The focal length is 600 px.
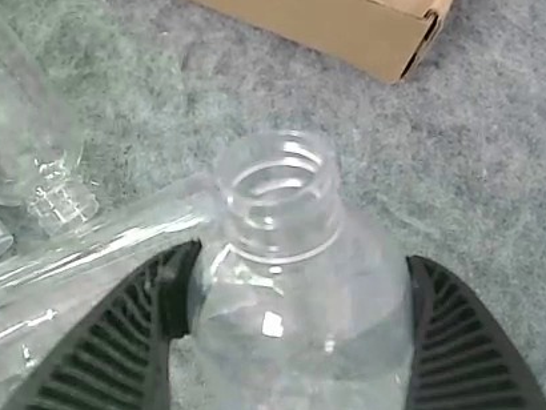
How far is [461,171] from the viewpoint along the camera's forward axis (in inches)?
8.73

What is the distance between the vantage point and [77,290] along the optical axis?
209 millimetres

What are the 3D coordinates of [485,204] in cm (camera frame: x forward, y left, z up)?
(22.0, -7.7, 0.0)

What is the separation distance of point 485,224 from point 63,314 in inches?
5.94

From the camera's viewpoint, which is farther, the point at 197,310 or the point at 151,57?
the point at 151,57

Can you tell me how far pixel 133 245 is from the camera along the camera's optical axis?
214 millimetres

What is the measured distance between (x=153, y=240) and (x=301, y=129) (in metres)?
0.067

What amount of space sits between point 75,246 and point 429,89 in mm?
143

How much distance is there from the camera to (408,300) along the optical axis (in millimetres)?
118

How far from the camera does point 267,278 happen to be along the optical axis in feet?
0.386

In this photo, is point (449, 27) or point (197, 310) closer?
point (197, 310)

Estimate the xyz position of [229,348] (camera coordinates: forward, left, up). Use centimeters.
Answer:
(12.0, 0.8, -2.8)

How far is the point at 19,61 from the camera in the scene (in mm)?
227

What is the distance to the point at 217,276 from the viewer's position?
0.121 meters

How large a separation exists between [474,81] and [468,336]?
0.147m

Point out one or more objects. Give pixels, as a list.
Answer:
- uncapped bottle (284, 200)

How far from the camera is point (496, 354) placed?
9.9cm
